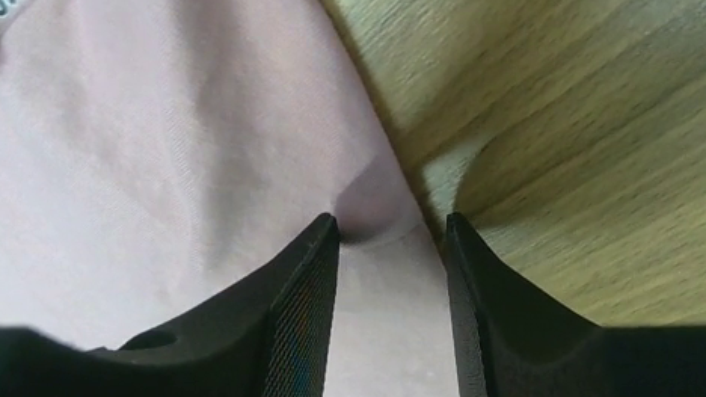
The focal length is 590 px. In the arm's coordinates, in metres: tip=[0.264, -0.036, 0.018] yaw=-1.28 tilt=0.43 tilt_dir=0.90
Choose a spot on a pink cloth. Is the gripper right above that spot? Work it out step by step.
Pink cloth: at (169, 113)
Spot straight below the gripper: (392, 218)
Error right in the image ≈ -0.059 m
Error up in the image ≈ 0.024 m
Image right, in the arm's axes = (cos(yaw), sin(yaw)) = (cos(-1.28), sin(-1.28)) = (0.287, -0.958)
Image up, in the arm's axes = (-sin(yaw), cos(yaw)) = (0.958, 0.287)
Move = error right × image right + error up × image up = -0.059 × (0.287, -0.958) + 0.024 × (0.958, 0.287) = (0.006, 0.063) m
New position = tip + move = (0.264, -0.036) + (0.006, 0.063) = (0.270, 0.027) m
Length of the move = √(0.006² + 0.063²) = 0.063 m
Lined up (within 0.02 m)? 0.063 ≥ 0.02, so no
